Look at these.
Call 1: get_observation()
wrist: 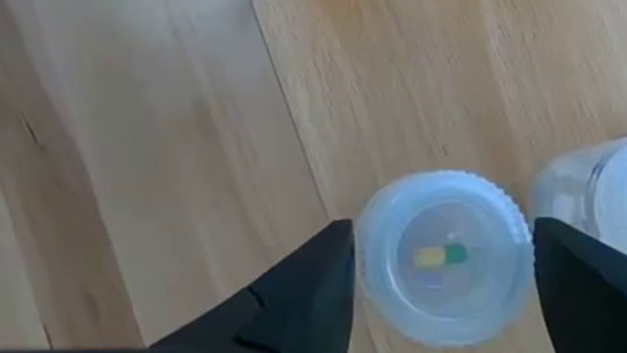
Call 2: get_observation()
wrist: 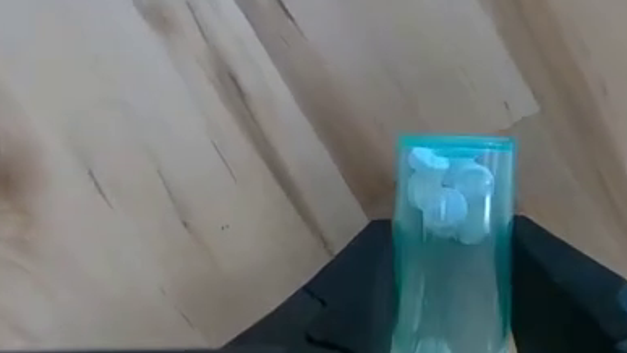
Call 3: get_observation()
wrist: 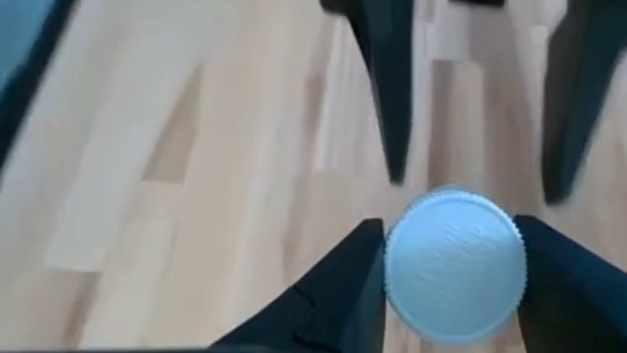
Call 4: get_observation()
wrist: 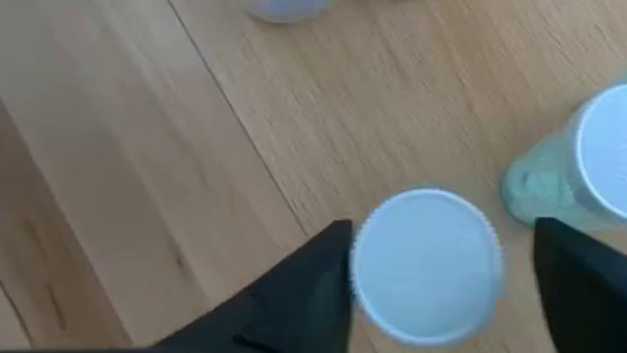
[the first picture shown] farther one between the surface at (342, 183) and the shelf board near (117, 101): shelf board near (117, 101)
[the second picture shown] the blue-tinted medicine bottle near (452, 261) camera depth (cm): 9.2
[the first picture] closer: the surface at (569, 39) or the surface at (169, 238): surface at (569, 39)
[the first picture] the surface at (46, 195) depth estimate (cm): 30.8
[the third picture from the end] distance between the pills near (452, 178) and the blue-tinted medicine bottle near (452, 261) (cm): 1.5
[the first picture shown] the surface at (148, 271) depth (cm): 30.2
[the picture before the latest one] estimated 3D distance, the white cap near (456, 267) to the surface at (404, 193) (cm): 30.3
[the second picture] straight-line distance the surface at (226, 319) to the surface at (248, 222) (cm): 2.2
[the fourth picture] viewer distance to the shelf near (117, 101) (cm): 31.7
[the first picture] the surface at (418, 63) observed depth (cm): 15.5
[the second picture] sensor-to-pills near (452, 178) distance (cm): 9.2
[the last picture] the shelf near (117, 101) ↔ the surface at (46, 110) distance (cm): 3.9
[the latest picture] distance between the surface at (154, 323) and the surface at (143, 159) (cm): 8.9
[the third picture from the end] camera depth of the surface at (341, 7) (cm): 10.9
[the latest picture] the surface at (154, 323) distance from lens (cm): 29.9
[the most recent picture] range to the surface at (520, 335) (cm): 14.3
